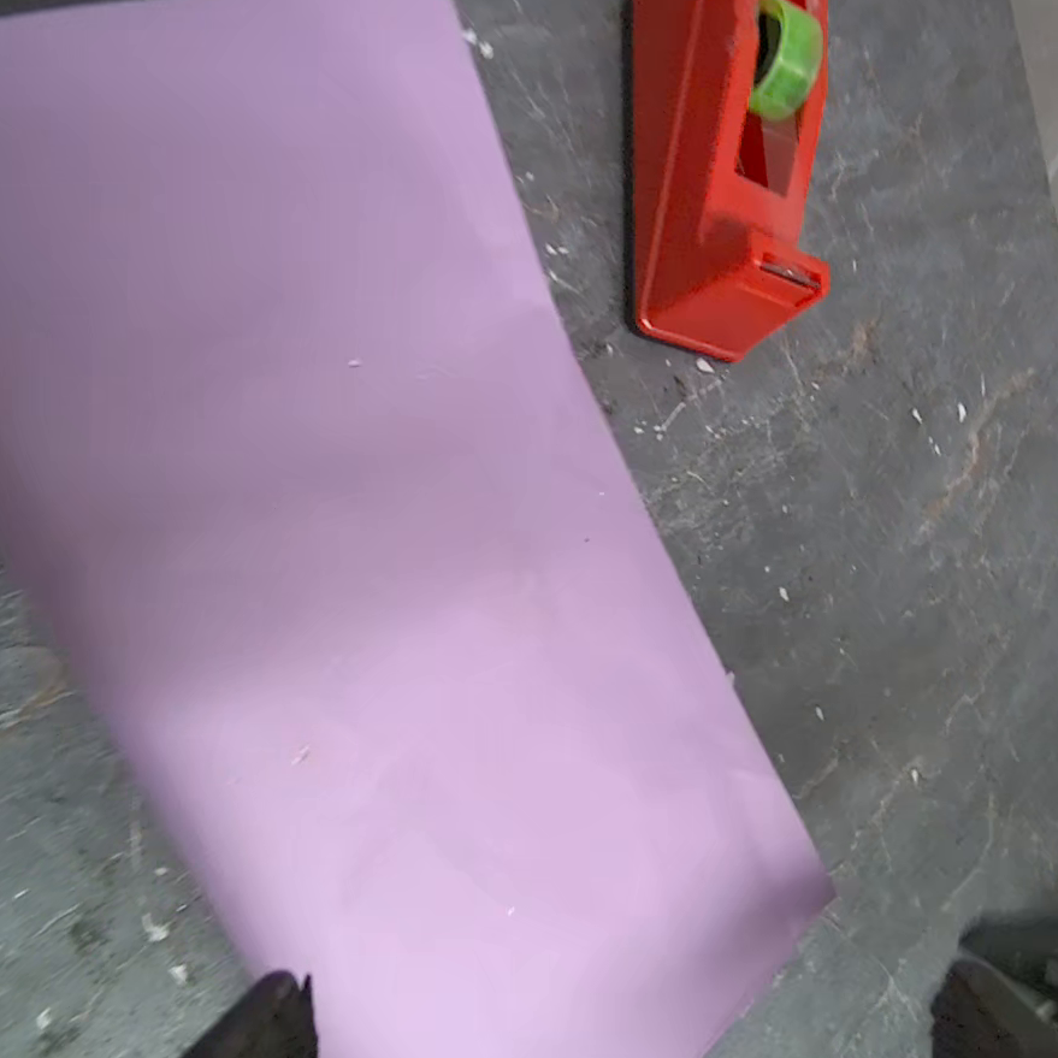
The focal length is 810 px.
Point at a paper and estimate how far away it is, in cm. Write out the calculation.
Position in the image: (276, 529)
Endpoints: (94, 710), (608, 426)
Apparent size = √((608 − 94)² + (710 − 426)²) = 587 px
Real size ≈ 13.7 cm
Depth = focal length × real size ÷ apparent size = 810 × 13.7 ÷ 587 = 18.9 cm
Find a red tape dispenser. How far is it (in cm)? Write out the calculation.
Position in the image: (727, 125)
Endpoints: (633, 124), (822, 124)
Apparent size = 822 − 633 = 189 px
Real size ≈ 7.7 cm
Depth = focal length × real size ÷ apparent size = 810 × 7.7 ÷ 189 = 33.0 cm
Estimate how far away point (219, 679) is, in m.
0.166
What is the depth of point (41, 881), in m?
0.206
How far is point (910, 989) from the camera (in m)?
0.404
